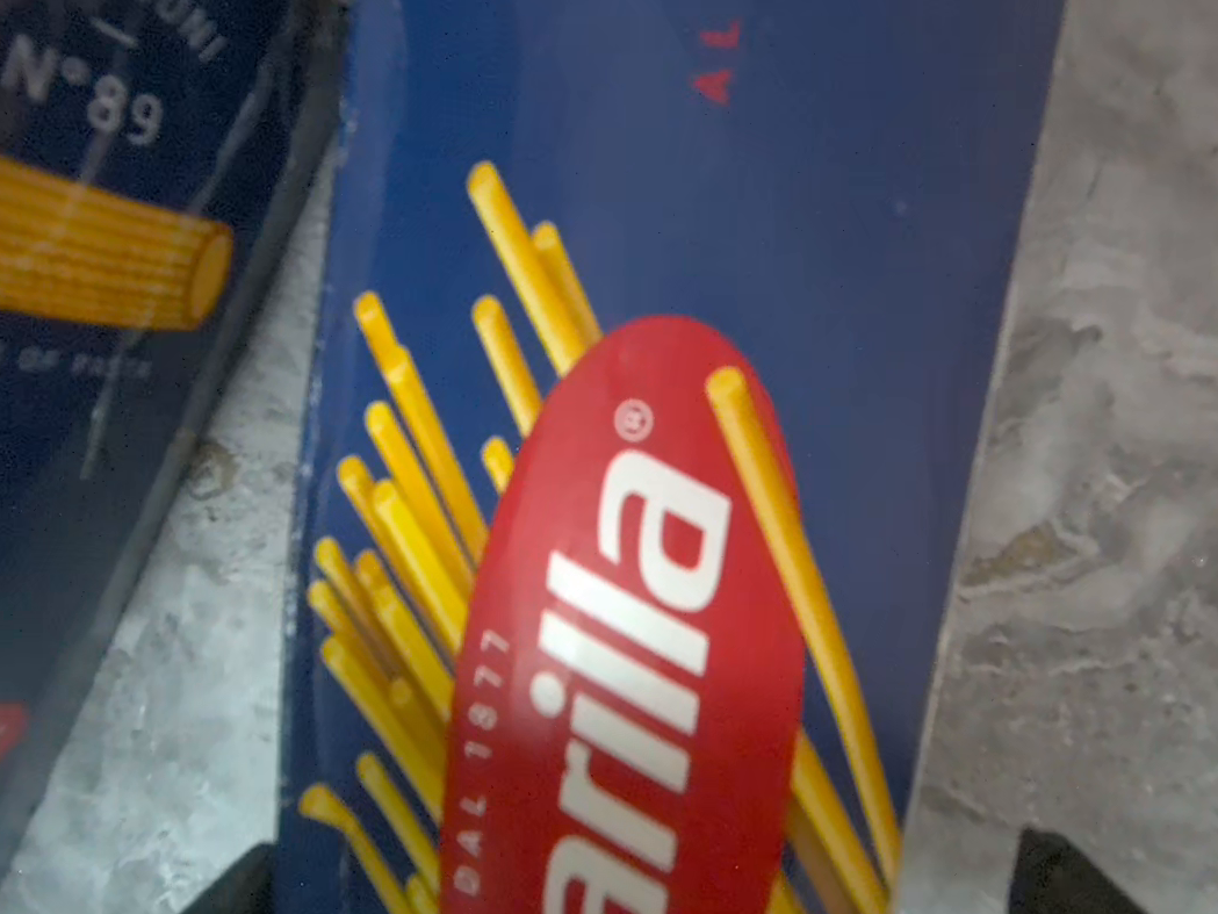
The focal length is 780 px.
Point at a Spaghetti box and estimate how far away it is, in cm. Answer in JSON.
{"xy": [712, 0], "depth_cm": 6.6}
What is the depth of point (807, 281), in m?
0.07
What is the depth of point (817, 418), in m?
0.07
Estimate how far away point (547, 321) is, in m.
0.07
